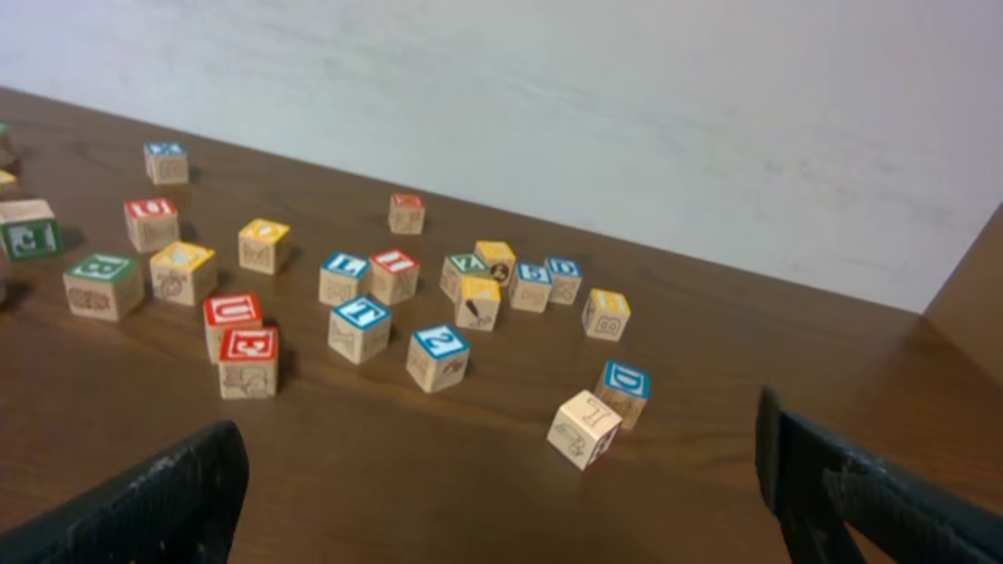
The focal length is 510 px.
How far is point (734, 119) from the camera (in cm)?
55.9
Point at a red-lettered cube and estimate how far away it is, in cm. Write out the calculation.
Location: (248, 351)
Opposite edges: (249, 329), (249, 397)
Size in pixels = 397 - 329 = 68 px
True size ~ 4.0 cm
Distance from the camera = focal length * true size / size in pixels = 510 * 4.0 / 68 = 30.0 cm
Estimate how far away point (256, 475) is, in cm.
26.2
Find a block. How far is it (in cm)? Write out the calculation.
Location: (586, 422)
Opposite edges: (562, 452), (604, 405)
Size in pixels = sqrt((604 - 562)**2 + (452 - 405)**2) = 63 px
True size ~ 3.9 cm
Distance from the camera = focal length * true size / size in pixels = 510 * 3.9 / 63 = 31.6 cm
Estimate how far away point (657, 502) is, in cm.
30.8
